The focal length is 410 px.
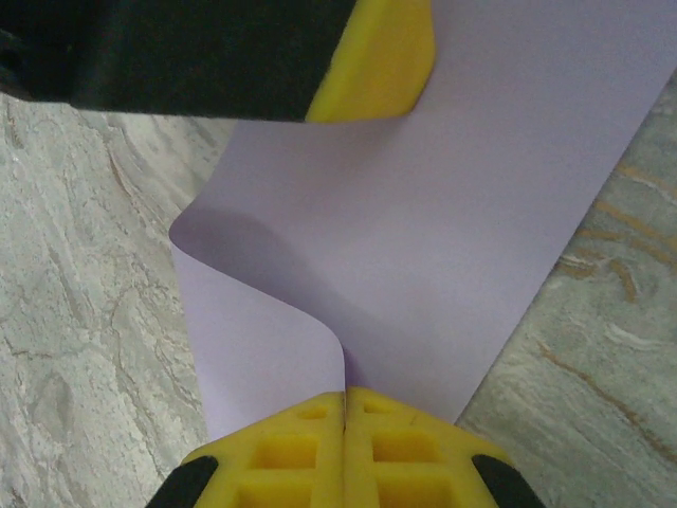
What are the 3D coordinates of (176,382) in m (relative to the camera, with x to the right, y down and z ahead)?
(-0.056, 0.044, 0.141)

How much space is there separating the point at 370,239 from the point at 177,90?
2.26 inches

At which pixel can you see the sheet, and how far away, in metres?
(455, 202), 0.094 metres

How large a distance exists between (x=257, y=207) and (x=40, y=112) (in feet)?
0.490

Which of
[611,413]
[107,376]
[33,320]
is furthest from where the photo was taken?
[33,320]

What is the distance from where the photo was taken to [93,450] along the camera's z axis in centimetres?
16.5

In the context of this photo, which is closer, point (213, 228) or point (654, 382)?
point (654, 382)

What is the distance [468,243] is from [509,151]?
22 mm

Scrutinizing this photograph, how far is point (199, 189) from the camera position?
138 millimetres

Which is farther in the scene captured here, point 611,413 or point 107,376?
point 107,376

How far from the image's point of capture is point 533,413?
0.085 m

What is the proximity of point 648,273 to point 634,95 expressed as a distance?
0.034 metres

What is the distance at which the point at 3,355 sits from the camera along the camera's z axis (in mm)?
208

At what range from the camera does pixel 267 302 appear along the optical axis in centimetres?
12.0

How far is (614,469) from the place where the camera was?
0.256ft

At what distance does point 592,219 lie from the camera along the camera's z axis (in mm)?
81

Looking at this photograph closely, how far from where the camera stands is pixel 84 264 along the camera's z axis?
6.80 inches

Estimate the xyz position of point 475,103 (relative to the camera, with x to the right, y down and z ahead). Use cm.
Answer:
(3.1, -3.4, 9.3)
